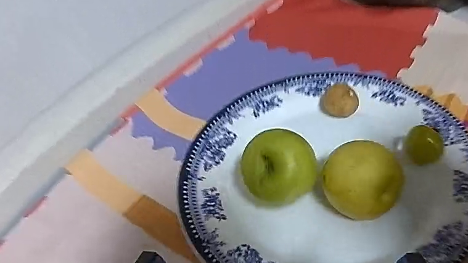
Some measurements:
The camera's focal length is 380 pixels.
comparing the yellow fruit at pixel <362, 173> and the blue-patterned plate at pixel <300, 257>, the one that's actually smaller is the yellow fruit.
Toward the blue-patterned plate at pixel <300, 257>, the large green fruit at pixel <279, 159> must move in the image in this vertical direction: down.
If the yellow fruit at pixel <362, 173> were picked up and set down at the large green fruit at pixel <279, 159>, it would have traveled across the image to the left.
